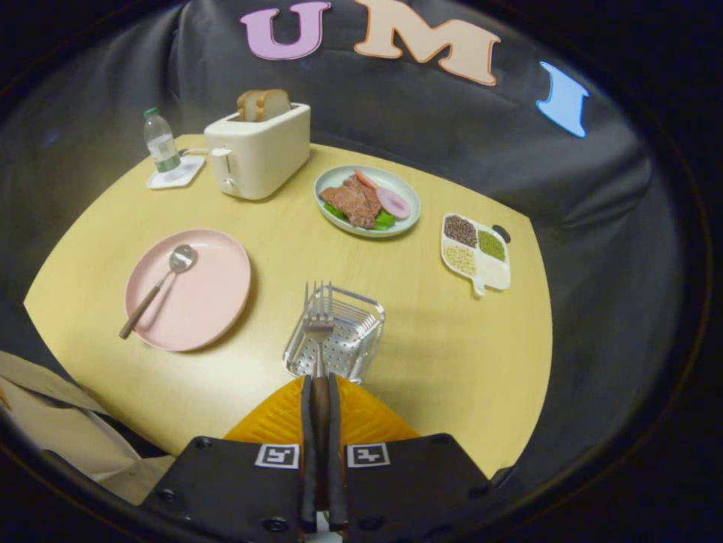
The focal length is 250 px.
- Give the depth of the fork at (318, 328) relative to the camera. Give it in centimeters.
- 18.1 centimeters
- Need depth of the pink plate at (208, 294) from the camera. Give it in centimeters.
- 30.6 centimeters
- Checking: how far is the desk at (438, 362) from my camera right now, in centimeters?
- 32.6 centimeters
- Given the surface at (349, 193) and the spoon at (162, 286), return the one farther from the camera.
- the surface at (349, 193)
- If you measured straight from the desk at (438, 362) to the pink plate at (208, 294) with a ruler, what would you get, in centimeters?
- 35.6 centimeters
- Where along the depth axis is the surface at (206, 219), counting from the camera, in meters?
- 0.387 meters
